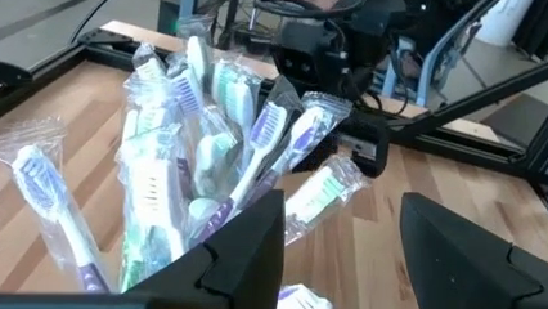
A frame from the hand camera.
how far to the toothbrush at (40,183) from the fingertips -> 13.2 centimetres
